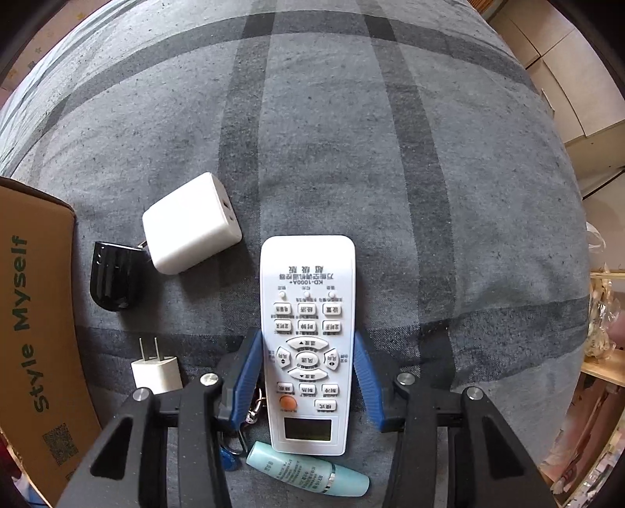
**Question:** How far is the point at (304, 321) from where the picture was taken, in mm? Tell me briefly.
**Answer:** It's 114 mm away.

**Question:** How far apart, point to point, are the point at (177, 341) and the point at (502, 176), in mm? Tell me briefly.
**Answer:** Best guess: 261 mm.

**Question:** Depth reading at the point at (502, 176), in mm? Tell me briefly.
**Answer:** 130 mm or so.

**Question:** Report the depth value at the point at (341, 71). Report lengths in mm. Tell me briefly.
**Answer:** Depth: 133 mm.

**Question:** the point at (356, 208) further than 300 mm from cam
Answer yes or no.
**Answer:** no

